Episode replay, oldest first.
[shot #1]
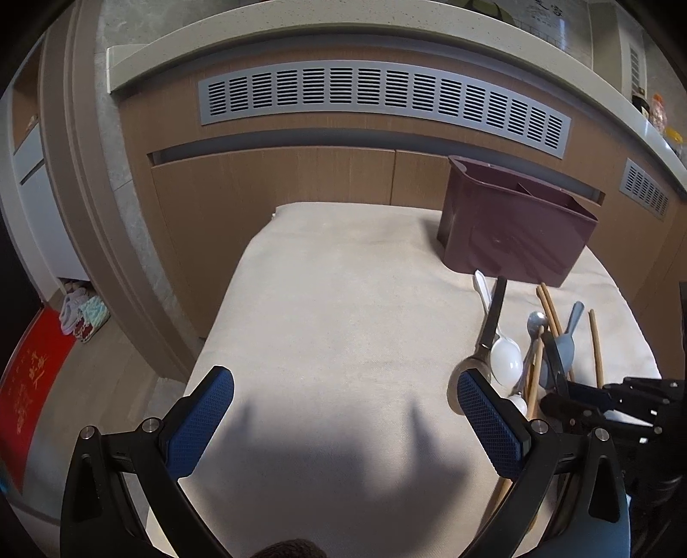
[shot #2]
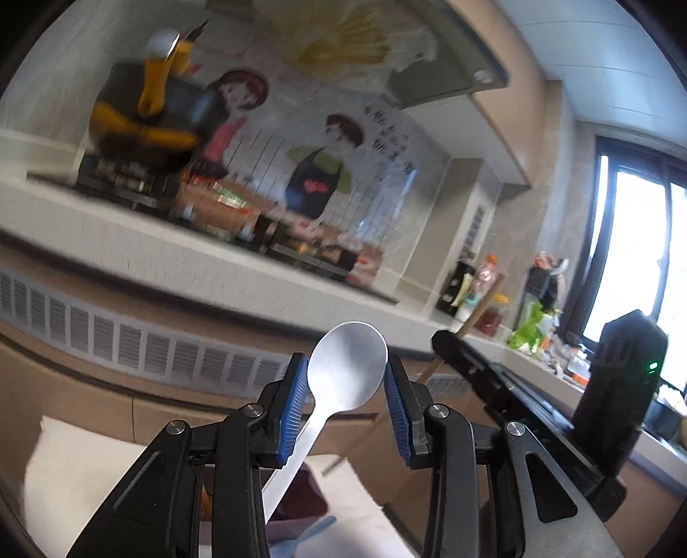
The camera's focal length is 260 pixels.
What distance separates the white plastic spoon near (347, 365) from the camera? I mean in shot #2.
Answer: Depth: 13.6 cm.
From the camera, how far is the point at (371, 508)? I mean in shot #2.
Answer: Roughly 34.0 cm.
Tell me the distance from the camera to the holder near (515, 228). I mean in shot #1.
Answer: Around 21.6 cm.
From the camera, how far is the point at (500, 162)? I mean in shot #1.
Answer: Around 32.6 cm.
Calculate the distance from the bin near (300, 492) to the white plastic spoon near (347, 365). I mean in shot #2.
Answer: I get 28.1 cm.
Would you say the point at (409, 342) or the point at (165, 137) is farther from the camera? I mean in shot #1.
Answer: The point at (165, 137) is the farther one.
